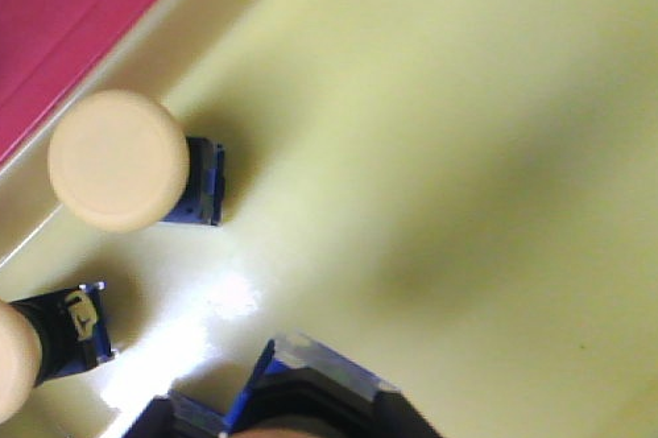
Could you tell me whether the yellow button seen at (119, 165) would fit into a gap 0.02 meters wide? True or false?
false
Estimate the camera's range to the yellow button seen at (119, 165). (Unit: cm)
The yellow button seen at (119, 165) sits about 17.4 centimeters away.
